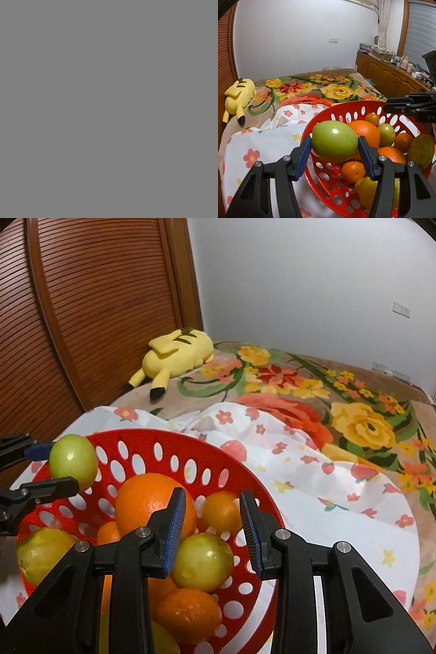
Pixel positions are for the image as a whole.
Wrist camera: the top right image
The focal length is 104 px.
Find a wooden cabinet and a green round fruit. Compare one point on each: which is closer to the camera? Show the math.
Wooden cabinet: at (386, 74), depth ≈ 143.9 cm
Green round fruit: at (334, 141), depth ≈ 10.2 cm
Depths: 10.2 < 143.9
Closer: green round fruit
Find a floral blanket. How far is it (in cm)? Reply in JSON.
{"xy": [336, 89], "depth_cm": 100.8}
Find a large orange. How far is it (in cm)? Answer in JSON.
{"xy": [366, 132], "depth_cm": 17.0}
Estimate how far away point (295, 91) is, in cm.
90.8
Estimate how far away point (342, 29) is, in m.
1.523
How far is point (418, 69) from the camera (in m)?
1.125
